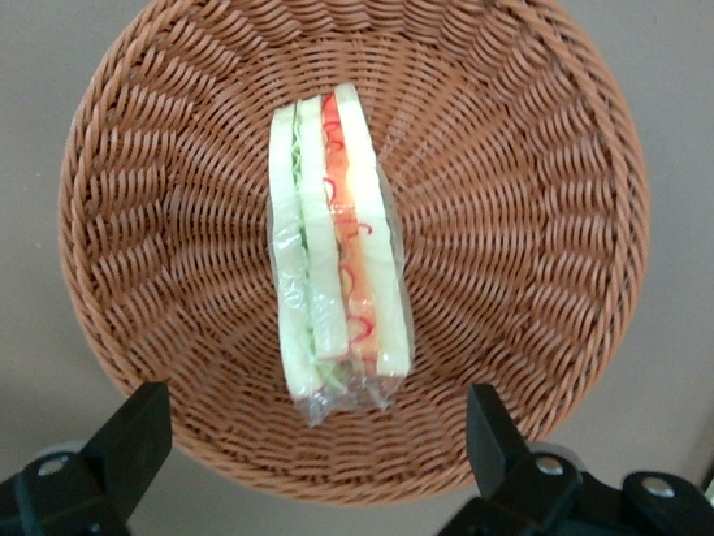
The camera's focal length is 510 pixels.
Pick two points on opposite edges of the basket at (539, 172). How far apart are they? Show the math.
Actual size ≈ 28.6 cm
Edge pixels: (139, 15), (570, 410)
Size in the image = √((570 - 139)² + (410 - 15)²) = 585 px
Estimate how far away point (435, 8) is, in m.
0.246
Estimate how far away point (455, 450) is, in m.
0.277
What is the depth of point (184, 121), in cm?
28.0
